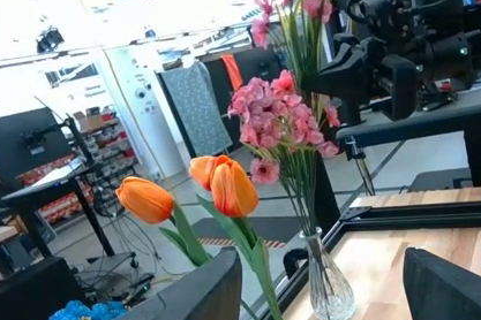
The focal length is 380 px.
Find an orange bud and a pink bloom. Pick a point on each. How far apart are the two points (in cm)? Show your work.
Orange bud: pixel (144, 198), depth ≈ 29.7 cm
Pink bloom: pixel (327, 149), depth ≈ 42.3 cm
Difference in the image plane ≈ 16.7 cm
Depth difference = 42.3 - 29.7 = 12.6 cm
Total distance = √(difference in the image plane² + depth difference²) = √(16.7² + 12.6²) = 20.9 cm
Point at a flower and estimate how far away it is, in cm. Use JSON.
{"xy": [265, 167], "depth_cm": 41.6}
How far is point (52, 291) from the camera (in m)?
2.296
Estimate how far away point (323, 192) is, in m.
1.738
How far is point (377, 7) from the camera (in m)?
0.403
